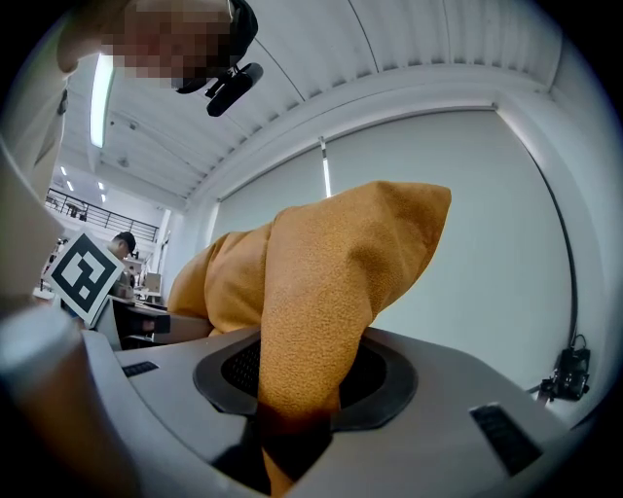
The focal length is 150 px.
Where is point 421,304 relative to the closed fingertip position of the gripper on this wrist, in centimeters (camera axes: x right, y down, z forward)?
(56.8, 22.2, 50.5)

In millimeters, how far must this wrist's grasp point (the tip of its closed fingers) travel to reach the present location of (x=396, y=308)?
762

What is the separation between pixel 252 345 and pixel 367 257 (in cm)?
7.9

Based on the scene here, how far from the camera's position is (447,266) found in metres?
0.590

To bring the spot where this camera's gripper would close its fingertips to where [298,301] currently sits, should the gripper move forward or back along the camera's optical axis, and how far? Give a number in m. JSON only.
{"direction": "back", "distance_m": 0.034}

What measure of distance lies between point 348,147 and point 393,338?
134.2cm

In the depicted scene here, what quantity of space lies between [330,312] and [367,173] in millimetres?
1086

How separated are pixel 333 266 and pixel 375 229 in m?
0.035

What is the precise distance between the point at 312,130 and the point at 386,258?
1.513 meters

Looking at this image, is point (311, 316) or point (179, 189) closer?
point (311, 316)

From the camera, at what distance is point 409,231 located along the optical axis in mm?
96

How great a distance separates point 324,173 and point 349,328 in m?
1.229

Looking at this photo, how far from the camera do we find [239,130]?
4.185 ft

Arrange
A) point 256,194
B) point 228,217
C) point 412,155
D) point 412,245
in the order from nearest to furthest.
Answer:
point 412,245 < point 412,155 < point 256,194 < point 228,217

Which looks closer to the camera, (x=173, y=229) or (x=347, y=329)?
(x=347, y=329)

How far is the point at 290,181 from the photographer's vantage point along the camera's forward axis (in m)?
1.278

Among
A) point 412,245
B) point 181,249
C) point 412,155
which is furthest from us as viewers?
point 181,249

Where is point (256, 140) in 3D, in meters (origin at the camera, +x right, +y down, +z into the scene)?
(-0.559, -1.142, 1.271)

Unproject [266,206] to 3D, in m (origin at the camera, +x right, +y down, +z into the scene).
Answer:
(-0.427, -0.422, 1.360)

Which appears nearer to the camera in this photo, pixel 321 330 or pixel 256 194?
pixel 321 330

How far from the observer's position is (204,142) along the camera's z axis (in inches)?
51.64

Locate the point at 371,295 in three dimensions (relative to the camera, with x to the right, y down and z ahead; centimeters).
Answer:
(3.5, 2.6, 8.0)

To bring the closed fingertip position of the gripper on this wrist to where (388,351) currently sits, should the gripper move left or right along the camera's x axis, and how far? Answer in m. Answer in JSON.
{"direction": "right", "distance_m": 0.045}

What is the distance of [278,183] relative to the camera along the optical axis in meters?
1.356

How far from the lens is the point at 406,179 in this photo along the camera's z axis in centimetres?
77.5

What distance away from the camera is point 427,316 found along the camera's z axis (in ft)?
1.914

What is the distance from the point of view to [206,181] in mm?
1786
